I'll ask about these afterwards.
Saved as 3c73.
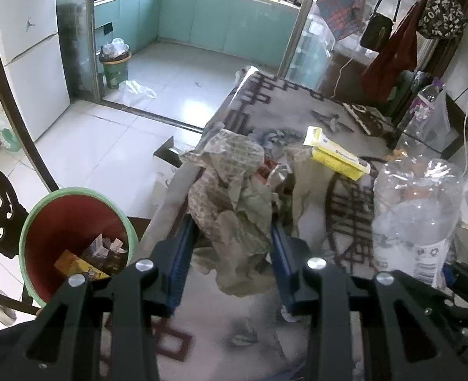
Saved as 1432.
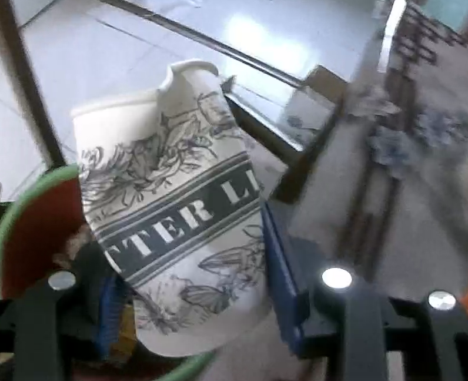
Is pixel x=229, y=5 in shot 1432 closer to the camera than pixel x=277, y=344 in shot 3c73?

no

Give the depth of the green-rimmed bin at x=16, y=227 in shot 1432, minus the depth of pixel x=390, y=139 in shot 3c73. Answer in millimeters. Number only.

-224

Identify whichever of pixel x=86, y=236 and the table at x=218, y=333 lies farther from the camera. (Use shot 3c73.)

pixel x=86, y=236

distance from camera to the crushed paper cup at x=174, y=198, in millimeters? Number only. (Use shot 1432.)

101

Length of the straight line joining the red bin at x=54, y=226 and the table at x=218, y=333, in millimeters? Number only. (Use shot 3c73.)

393

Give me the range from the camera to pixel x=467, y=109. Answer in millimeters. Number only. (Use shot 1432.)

438

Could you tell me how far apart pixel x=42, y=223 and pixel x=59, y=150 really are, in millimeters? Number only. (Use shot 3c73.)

1138

